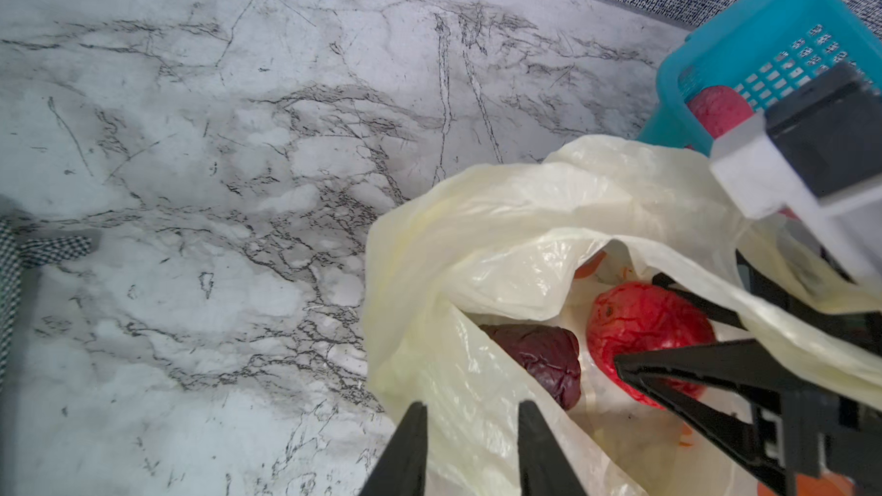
Looking through the wrist camera, do I go up or down to face the plastic bag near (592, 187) head-on?
Answer:
Move up in the image.
How far ahead of your fingertips is the plastic bag, counting only the way the gripper faces?
Answer:
83 mm more.
Sideways distance, fingertips to the plastic bag?
Answer:
I'd say 58 mm to the right.
